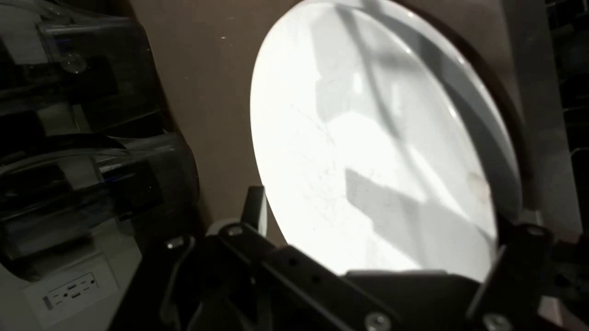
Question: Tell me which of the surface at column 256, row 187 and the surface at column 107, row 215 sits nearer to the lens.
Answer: surface at column 256, row 187

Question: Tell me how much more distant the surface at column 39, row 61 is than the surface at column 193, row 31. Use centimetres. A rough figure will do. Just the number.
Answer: 8

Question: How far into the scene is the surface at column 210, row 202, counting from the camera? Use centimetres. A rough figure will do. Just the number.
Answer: 54

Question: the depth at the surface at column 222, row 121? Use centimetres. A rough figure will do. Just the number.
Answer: 38

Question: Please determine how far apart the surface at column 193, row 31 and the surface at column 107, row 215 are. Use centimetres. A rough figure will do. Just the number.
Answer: 30

